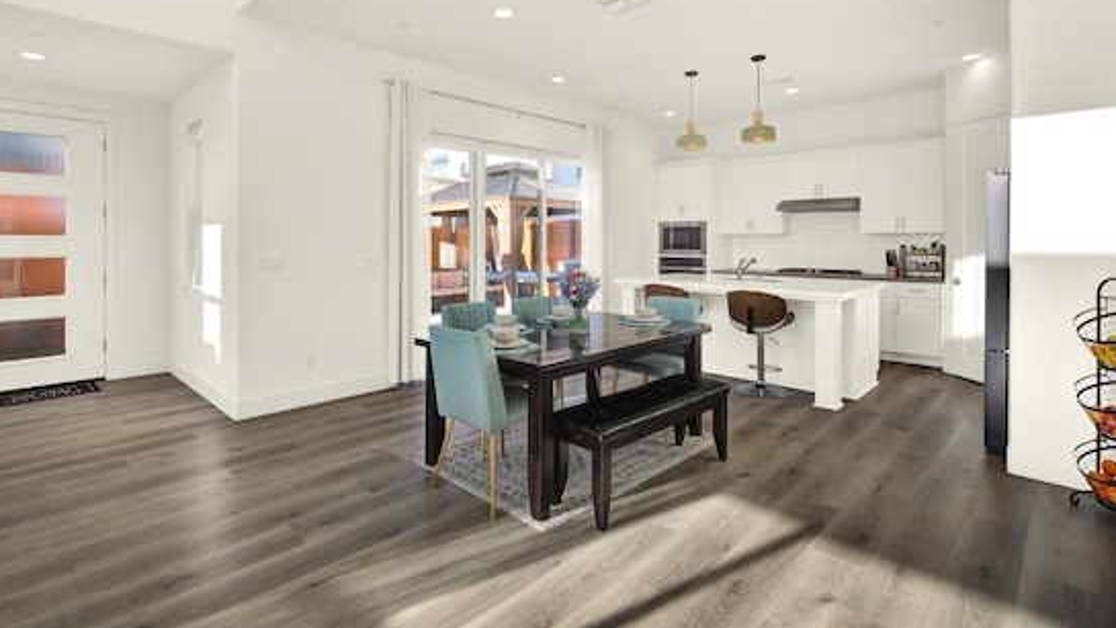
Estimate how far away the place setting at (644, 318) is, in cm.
395.9
